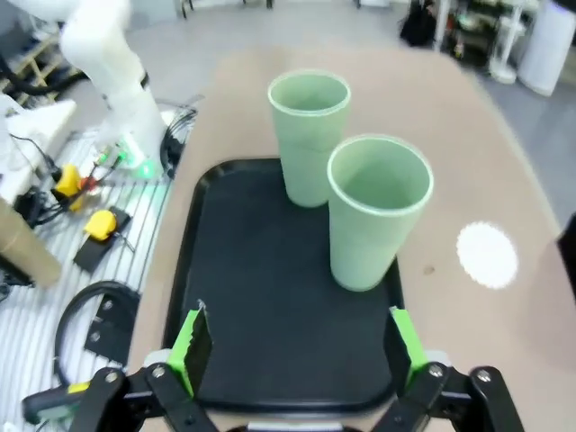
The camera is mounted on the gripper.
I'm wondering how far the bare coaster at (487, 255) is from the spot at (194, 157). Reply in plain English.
Going straight from the spot at (194, 157) to the bare coaster at (487, 255) covers 45.8 cm.

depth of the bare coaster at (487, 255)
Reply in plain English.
The depth at the bare coaster at (487, 255) is 38.2 cm.

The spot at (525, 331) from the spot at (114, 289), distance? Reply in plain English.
The real-world distance between the spot at (525, 331) and the spot at (114, 289) is approximately 63.5 cm.

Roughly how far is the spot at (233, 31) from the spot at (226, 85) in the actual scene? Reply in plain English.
The real-world distance between the spot at (233, 31) and the spot at (226, 85) is approximately 272.9 cm.

